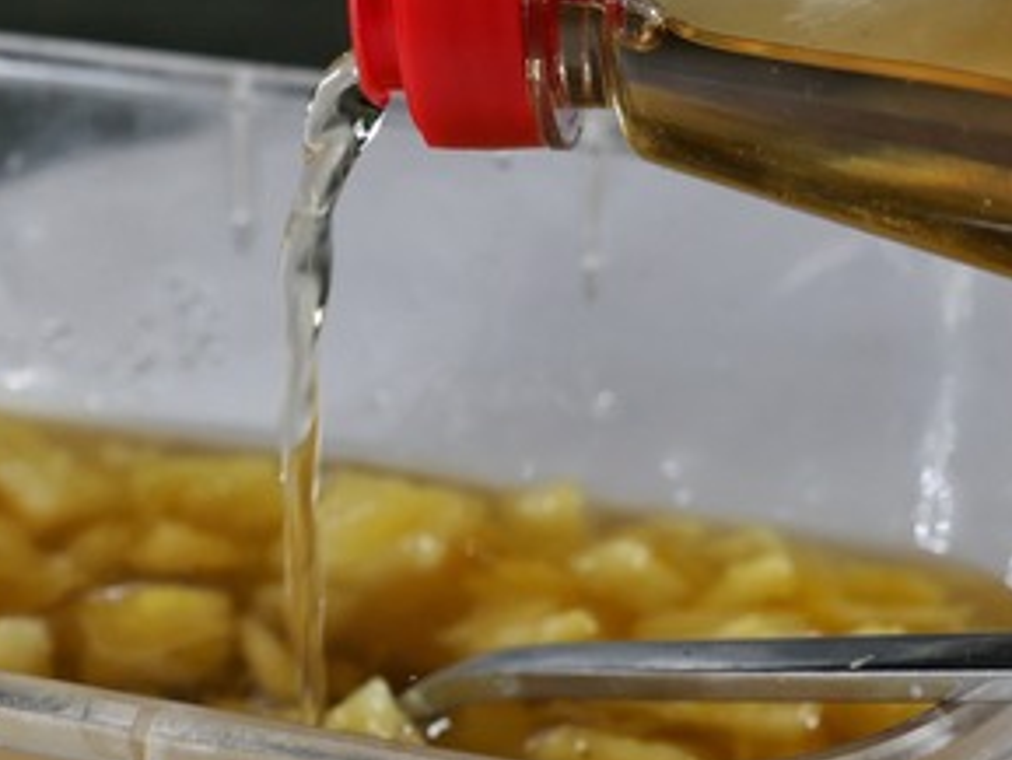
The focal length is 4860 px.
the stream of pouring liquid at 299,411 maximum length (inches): 2.6
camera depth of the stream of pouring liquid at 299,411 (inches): 19.5
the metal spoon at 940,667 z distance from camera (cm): 43.2
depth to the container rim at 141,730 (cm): 43.6
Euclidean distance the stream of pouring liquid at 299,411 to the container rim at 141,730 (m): 0.070
